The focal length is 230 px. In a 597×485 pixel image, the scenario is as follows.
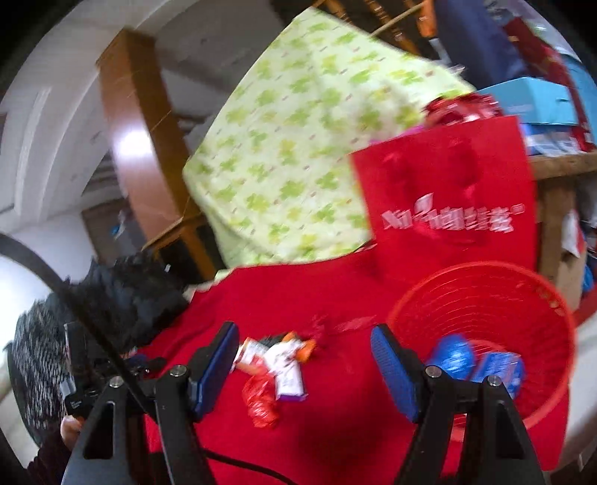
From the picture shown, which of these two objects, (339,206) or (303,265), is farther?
(339,206)

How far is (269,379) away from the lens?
1.161 feet

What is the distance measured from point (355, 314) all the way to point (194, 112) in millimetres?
4040

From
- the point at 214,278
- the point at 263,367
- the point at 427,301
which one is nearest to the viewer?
the point at 427,301

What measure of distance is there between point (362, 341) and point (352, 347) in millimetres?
25

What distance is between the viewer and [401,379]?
7.7cm

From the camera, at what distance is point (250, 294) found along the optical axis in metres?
0.857

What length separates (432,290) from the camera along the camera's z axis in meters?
0.272

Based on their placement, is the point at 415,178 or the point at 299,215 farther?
the point at 299,215

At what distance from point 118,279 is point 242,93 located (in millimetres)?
1149

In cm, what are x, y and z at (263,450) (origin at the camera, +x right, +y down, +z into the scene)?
(-6.3, 29.9, 26.7)

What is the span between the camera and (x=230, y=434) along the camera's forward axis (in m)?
0.315

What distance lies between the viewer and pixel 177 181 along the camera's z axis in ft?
3.753

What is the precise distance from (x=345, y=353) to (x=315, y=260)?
0.632 m

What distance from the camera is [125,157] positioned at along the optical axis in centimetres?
101.3

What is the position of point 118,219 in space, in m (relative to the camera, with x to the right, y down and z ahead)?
(-3.493, -0.817, 3.235)

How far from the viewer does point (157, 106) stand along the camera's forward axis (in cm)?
102.7
